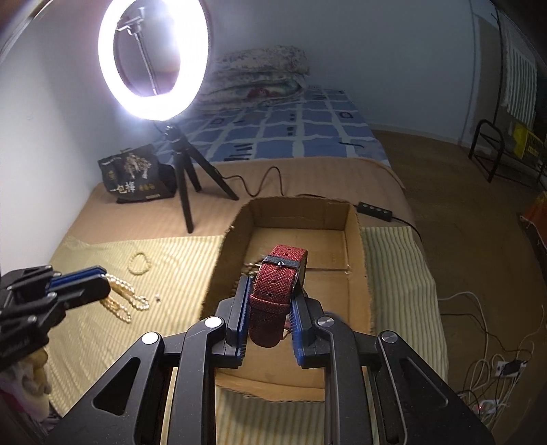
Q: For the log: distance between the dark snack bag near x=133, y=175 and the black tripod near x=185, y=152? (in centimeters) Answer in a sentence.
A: Going straight from the dark snack bag near x=133, y=175 to the black tripod near x=185, y=152 covers 21.9 cm.
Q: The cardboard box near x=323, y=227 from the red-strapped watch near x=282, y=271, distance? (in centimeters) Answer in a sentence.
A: From the cardboard box near x=323, y=227 to the red-strapped watch near x=282, y=271 it is 24.1 cm.
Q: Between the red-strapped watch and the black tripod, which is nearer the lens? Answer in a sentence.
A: Comparing how far the black tripod and the red-strapped watch are from the camera, the nearer is the red-strapped watch.
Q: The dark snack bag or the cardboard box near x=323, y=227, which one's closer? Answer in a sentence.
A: Between the dark snack bag and the cardboard box near x=323, y=227, the nearer to the camera turns out to be the cardboard box.
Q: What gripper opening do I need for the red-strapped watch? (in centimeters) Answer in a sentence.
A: For the red-strapped watch, the width is 1.9 cm.
